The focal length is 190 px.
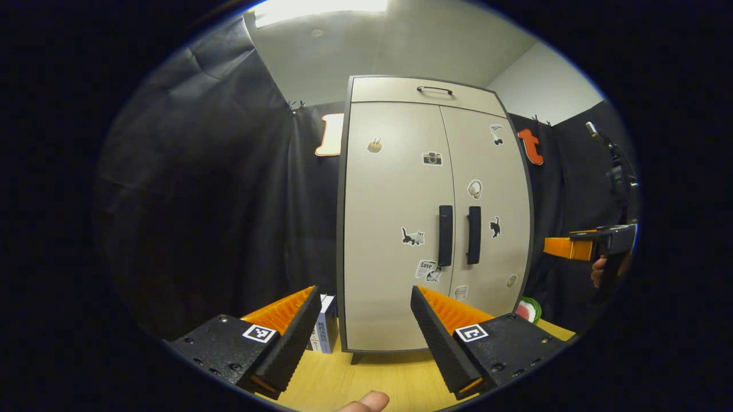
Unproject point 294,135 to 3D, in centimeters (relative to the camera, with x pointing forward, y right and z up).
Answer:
(88.3, -39.3, 45.8)

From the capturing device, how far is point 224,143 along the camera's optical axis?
1.291ft

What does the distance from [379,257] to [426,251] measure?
0.103m

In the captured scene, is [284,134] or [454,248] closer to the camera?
[454,248]

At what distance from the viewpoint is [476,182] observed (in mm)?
375

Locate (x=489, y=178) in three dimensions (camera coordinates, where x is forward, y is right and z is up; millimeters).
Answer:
(374, 308, 83)

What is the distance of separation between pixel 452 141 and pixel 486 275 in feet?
1.270

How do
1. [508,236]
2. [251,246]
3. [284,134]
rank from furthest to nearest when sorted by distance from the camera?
[284,134] > [251,246] > [508,236]

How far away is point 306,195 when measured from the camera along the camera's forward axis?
841 mm

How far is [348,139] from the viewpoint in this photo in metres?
0.404

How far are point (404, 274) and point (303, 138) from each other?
88.7cm

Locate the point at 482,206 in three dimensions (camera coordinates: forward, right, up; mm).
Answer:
(368, 274, 6)

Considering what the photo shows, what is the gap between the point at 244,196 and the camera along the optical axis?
1.756ft

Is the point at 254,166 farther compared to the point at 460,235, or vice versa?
the point at 254,166

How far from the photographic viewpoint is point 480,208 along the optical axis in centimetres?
33.4

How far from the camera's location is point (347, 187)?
387 millimetres

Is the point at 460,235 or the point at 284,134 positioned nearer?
the point at 460,235

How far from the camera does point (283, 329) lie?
7.3cm

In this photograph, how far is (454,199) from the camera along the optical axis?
0.374 m

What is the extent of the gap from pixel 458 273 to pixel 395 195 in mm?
252

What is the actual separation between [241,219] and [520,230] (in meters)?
0.845

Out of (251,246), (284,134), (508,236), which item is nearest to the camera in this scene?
(508,236)

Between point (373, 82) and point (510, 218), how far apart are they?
0.590 m
